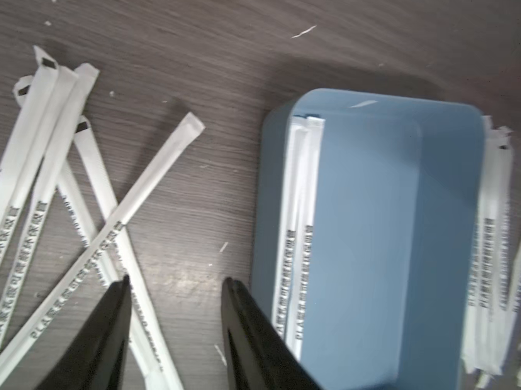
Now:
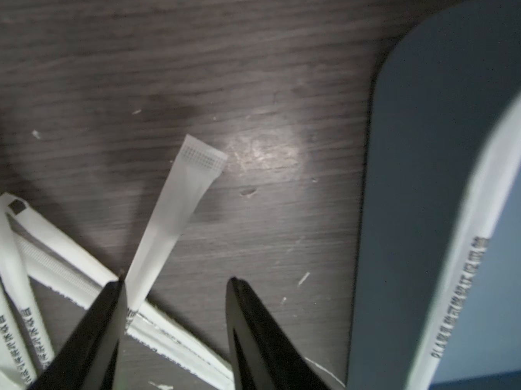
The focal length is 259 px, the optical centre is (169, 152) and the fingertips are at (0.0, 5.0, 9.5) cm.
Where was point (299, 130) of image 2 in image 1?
[230, 138]
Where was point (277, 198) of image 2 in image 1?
[216, 176]
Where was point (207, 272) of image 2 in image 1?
[168, 223]
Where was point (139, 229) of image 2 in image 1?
[137, 172]
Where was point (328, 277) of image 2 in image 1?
[237, 250]
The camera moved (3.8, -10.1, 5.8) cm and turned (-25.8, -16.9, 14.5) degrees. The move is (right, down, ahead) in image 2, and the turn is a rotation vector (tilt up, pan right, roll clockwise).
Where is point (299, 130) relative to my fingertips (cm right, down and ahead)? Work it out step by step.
Match in image 1: (230, 138)
Lens distortion: small
Corrected for the turn = (230, 138) rotated by (25.8, 16.9, -14.5) degrees = (314, -35)
Disparity in y = -35 - 130 = -165 px
Pixels from centre = -35 - 152 = -187 px
Depth = (focal length * move down - pixels from centre * move ahead) / disparity = (259 * (-10.1) - (-187) * 5.8) / (-165) = (-2615.9 - (-1084.6)) / (-165) = -1531.3 / (-165) = 9.3 cm
Right of the camera = (x - centre x) * depth / focal length = (299 - 169) * 9.3 / 259 = 4.7 cm
Down from the camera = (y - centre y) * depth / focal length = (130 - 152) * 9.3 / 259 = -0.8 cm
Offset = (right, down, depth) - fingertips = (4.7, -0.8, 9.3) - (0.0, 5.0, 9.5) = (4.7, -5.8, -0.2) cm
Would closing now pinch that exact spot? no
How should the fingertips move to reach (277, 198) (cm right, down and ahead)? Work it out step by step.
Match in image 1: (216, 176)
Lens distortion: small
Corrected for the turn = (216, 176) rotated by (25.8, 16.9, -14.5) degrees = (299, 24)
Disparity in y = 24 - 198 = -174 px
Pixels from centre = 24 - 152 = -128 px
Depth = (focal length * move down - pixels from centre * move ahead) / disparity = (259 * (-10.1) - (-128) * 5.8) / (-174) = (-2615.9 - (-742.4)) / (-174) = -1873.5 / (-174) = 10.8 cm
Right of the camera = (x - centre x) * depth / focal length = (277 - 169) * 10.8 / 259 = 4.5 cm
Down from the camera = (y - centre y) * depth / focal length = (198 - 152) * 10.8 / 259 = 1.9 cm
Offset = (right, down, depth) - fingertips = (4.5, 1.9, 10.8) - (0.0, 5.0, 9.5) = (4.5, -3.1, 1.3) cm
Would closing now pinch that exact spot? no
